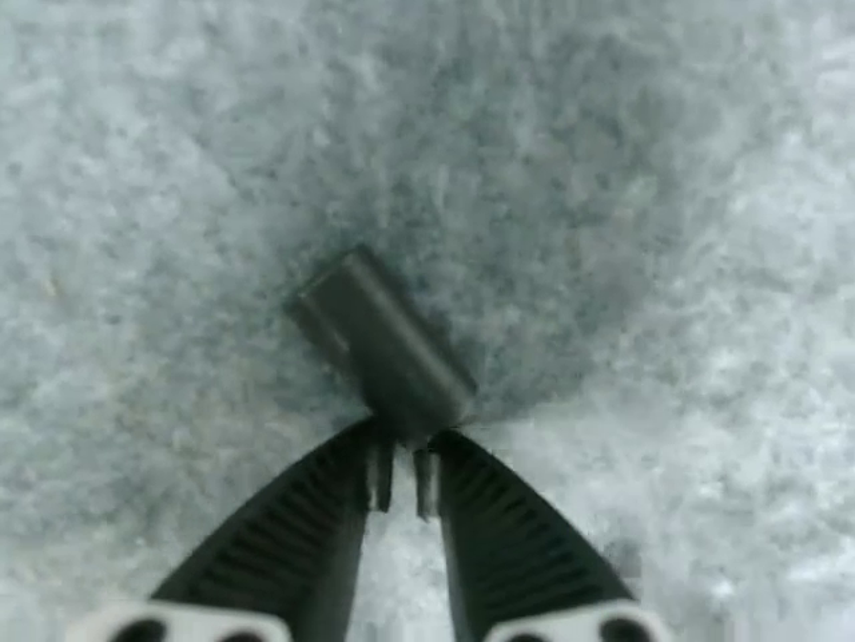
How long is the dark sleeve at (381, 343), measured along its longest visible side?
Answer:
It comes to about 3.5 cm.
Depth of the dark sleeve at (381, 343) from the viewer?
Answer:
Its depth is about 10.6 cm.
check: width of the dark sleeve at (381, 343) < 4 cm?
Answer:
yes
